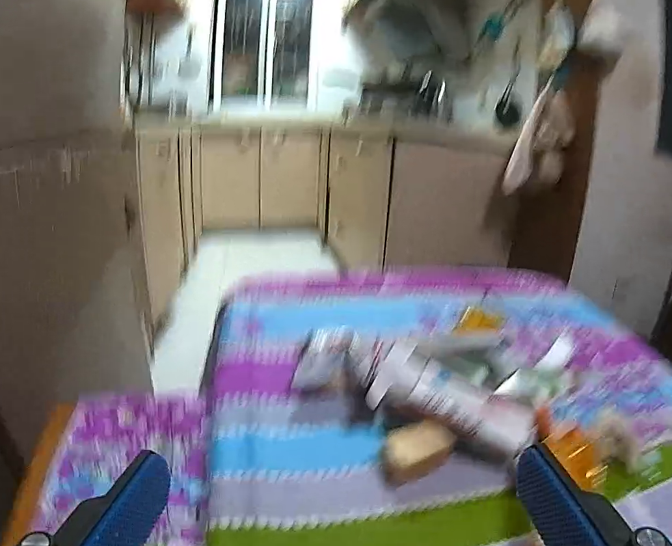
Range to pixel (412,363), in cm? No need to be exact. Say it as you would aloud.
Thirty-one centimetres.
Can you tell how far pixel (290,231) is from the camera, in cm? No need to be exact. Say it as you would aloud.
Two hundred eighty-nine centimetres.
Next: pixel (590,273) or pixel (604,118), which is closer to the camera?
Pixel (604,118).
For the log: distance between pixel (290,231) and pixel (590,273), in cm? No need to be exact. Say it as you would aloud.
Two hundred three centimetres.
From where this photo was taken, how far away is pixel (494,156), in cm? No need to be exact. Say it as you would aloud.
One hundred thirty-seven centimetres.
i need the depth for pixel (69,306)
Give it in cm. No need to be exact. Say it as you would aloud.
Fifty-eight centimetres.
how far is it pixel (494,156) to pixel (512,245)
Give it in cm. No need to be exact. Say it as you would aloud.
Thirty-six centimetres.
Tell me how far it is between pixel (69,306) and pixel (412,363). Give it in cm. No need to be exact. Say it as you would aloud.
Fifty-six centimetres.
